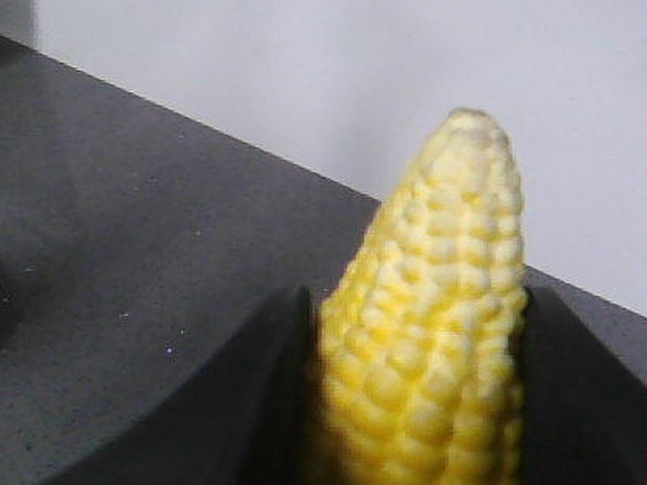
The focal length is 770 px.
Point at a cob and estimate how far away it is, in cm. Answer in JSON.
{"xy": [410, 465], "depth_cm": 10.3}
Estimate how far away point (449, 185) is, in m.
0.109
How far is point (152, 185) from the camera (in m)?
0.838
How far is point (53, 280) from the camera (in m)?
0.710
